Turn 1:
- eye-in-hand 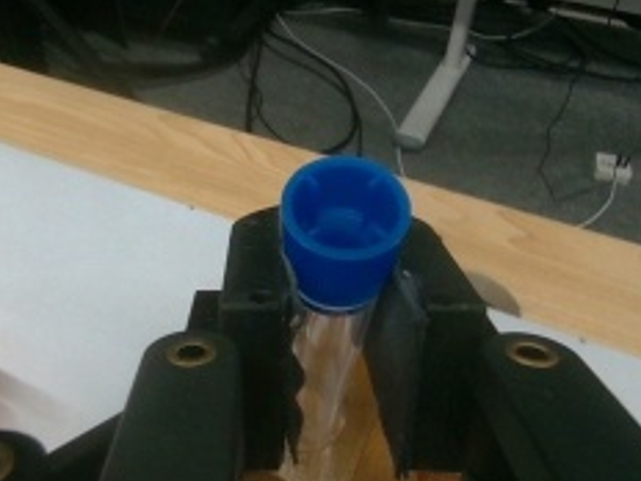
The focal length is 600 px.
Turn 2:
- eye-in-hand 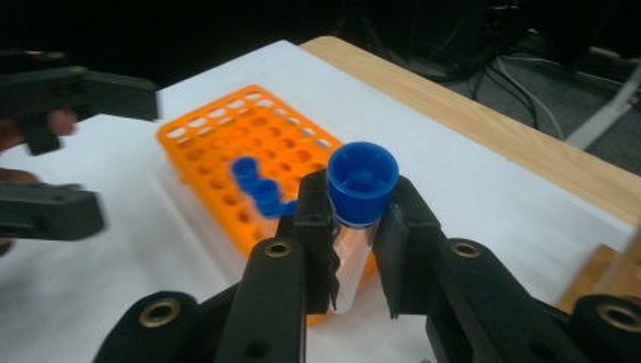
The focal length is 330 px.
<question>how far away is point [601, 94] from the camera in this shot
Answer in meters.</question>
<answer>1.46 m</answer>
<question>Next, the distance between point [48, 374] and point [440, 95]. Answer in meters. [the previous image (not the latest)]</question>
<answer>1.41 m</answer>
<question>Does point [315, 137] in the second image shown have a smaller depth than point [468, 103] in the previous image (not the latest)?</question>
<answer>yes</answer>
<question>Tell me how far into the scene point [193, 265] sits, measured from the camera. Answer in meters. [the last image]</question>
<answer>0.27 m</answer>
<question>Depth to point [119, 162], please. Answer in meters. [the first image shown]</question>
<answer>0.38 m</answer>
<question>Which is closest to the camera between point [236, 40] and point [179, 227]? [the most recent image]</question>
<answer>point [179, 227]</answer>
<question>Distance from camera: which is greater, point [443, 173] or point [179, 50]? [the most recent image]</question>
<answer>point [179, 50]</answer>
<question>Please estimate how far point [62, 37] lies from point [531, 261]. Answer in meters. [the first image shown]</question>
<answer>1.35 m</answer>
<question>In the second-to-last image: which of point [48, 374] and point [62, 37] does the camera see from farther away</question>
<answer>point [62, 37]</answer>
